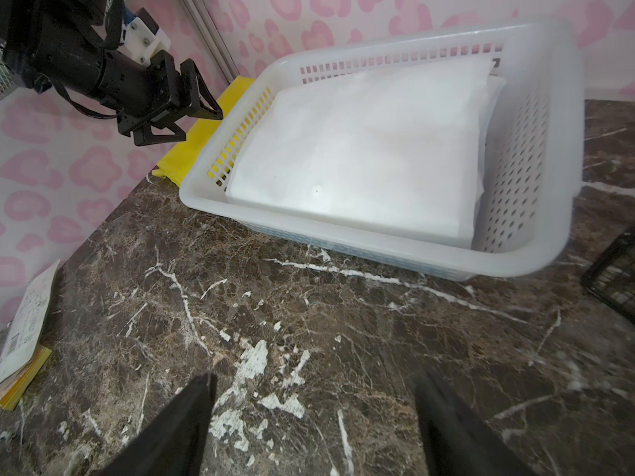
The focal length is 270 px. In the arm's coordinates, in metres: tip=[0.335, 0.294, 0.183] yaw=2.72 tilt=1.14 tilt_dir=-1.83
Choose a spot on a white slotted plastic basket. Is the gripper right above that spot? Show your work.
White slotted plastic basket: at (533, 152)
Going straight down, the gripper lands at: (377, 429)
Offset right in the picture ≈ 0.157 m
Offset up in the picture ≈ 0.160 m
Picture right, in the arm's axes = (cos(yaw), sin(yaw)) = (cos(2.72), sin(2.72)) = (-0.912, 0.409)
Picture up, in the arm's axes = (-sin(yaw), cos(yaw)) = (-0.409, -0.912)
Move = offset right × picture right + offset up × picture up = 0.157 × (-0.912, 0.409) + 0.160 × (-0.409, -0.912) = (-0.209, -0.082) m
New position = tip + move = (0.335, 0.294) + (-0.209, -0.082) = (0.126, 0.212) m
Distance to move = √((-0.209)² + (-0.082)²) = 0.225 m
Lined up (within 0.02 m)? 0.225 ≥ 0.02, so no
